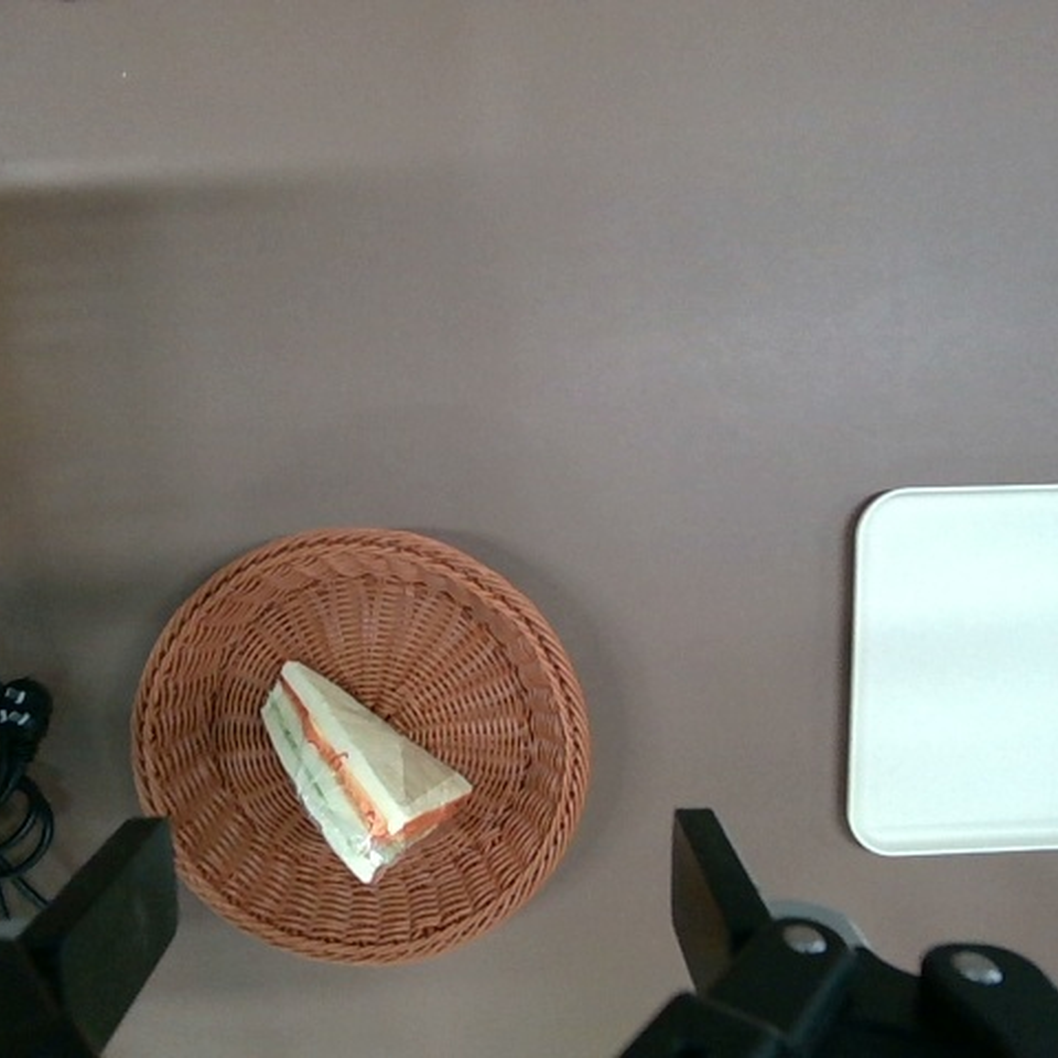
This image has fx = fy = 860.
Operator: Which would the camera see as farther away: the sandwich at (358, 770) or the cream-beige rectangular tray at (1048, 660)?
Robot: cream-beige rectangular tray
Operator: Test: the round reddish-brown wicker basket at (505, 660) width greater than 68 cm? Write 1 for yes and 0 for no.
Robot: 0
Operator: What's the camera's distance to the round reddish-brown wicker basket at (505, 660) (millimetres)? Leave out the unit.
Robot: 580
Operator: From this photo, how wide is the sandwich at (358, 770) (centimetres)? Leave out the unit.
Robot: 7.1
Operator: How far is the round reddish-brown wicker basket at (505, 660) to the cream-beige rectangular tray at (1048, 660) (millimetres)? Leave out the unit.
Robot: 384
